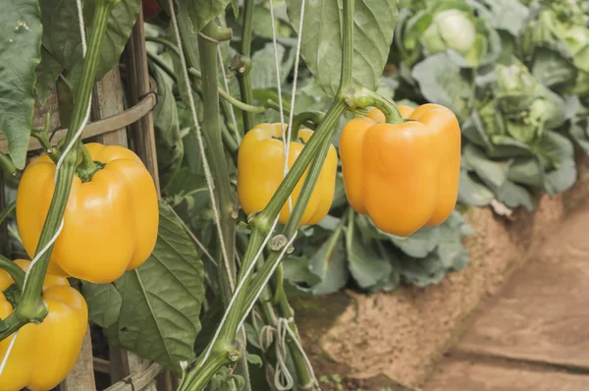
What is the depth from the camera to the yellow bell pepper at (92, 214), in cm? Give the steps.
Edge pixels: (16, 213), (159, 213)
Physical size parallel to the image plane ≈ 9.2 cm
Apparent size = 159 - 16 = 143 px
Focal length ≈ 1820 px
Depth = focal length · physical size / apparent size = 1820 · 9.2 / 143 = 117.1 cm
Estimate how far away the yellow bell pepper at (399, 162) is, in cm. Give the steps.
Edge pixels: (400, 105), (399, 236)
Physical size parallel to the image plane ≈ 8.9 cm
Apparent size = √((400 - 399)² + (236 - 105)²) = 131 px
Depth = focal length · physical size / apparent size = 1820 · 8.9 / 131 = 123.6 cm
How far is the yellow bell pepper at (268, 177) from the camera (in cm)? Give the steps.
Edge pixels: (279, 122), (280, 222)
Physical size parallel to the image plane ≈ 7.4 cm
Apparent size = √((280 - 279)² + (222 - 122)²) = 100 px
Depth = focal length · physical size / apparent size = 1820 · 7.4 / 100 = 134.7 cm
